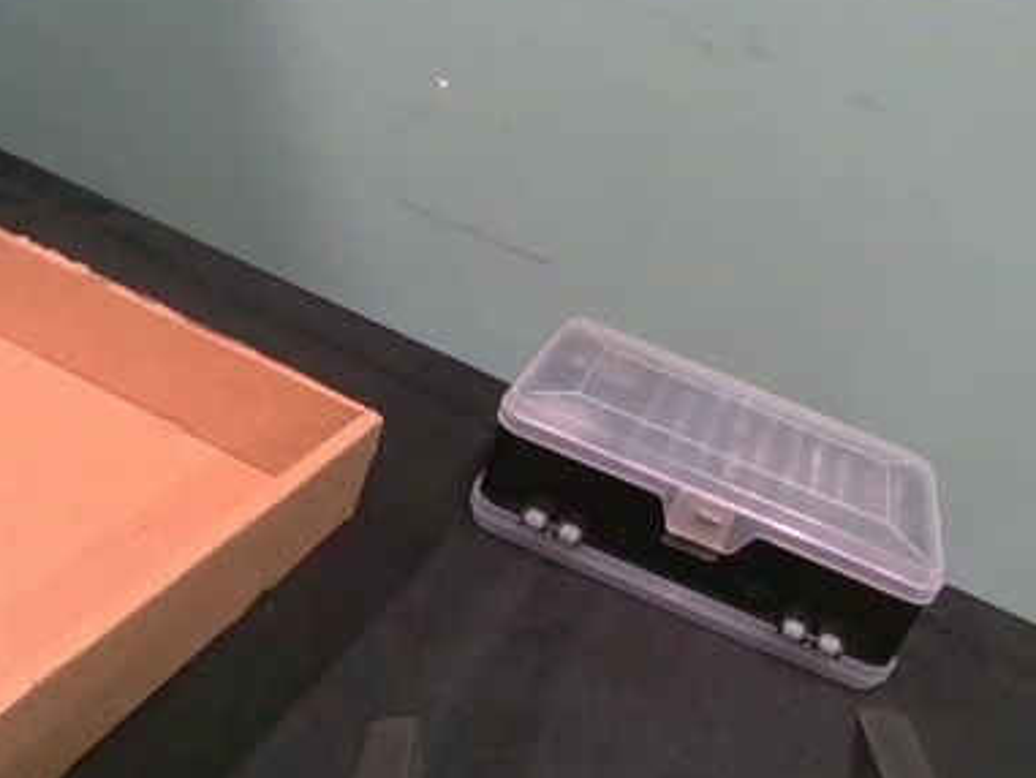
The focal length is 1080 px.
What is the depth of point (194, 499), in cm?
34.1
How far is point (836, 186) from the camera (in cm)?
65.8
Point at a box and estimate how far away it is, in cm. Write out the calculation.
Pixel: (689, 488)
Endpoints: (500, 408), (935, 593)
Size in pixels = √((935 − 500)² + (593 − 408)²) = 473 px
True size ≈ 15.5 cm
Distance = focal length × true size ÷ size in pixels = 1080 × 15.5 ÷ 473 = 35.4 cm
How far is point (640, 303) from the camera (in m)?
0.731
